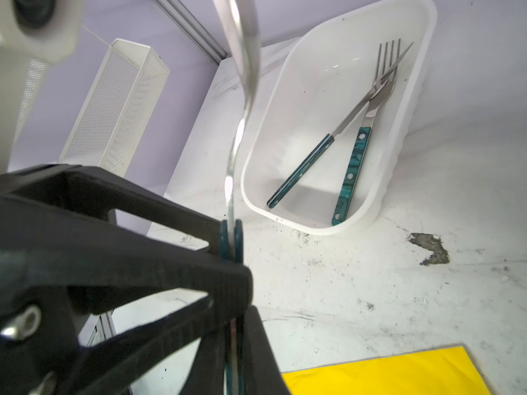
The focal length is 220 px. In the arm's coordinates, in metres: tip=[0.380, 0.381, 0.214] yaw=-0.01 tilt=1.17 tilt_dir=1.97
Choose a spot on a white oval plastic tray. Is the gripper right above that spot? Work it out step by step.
White oval plastic tray: at (326, 77)
Going straight down, the gripper lands at: (228, 318)
Error right in the picture ≈ 0.041 m
Error up in the picture ≈ 0.297 m
Picture right, in the arm's axes = (cos(yaw), sin(yaw)) = (cos(-0.01), sin(-0.01)) = (1.000, -0.010)
Picture up, in the arm's axes = (-sin(yaw), cos(yaw)) = (0.010, 1.000)
Move = error right × picture right + error up × picture up = 0.041 × (1.000, -0.010) + 0.297 × (0.010, 1.000) = (0.044, 0.297) m
Target = tip + move = (0.380, 0.381) + (0.044, 0.297) = (0.424, 0.678) m
Length of the move = √(0.044² + 0.297²) = 0.300 m
Lined up (within 0.02 m)? 0.300 ≥ 0.02, so no
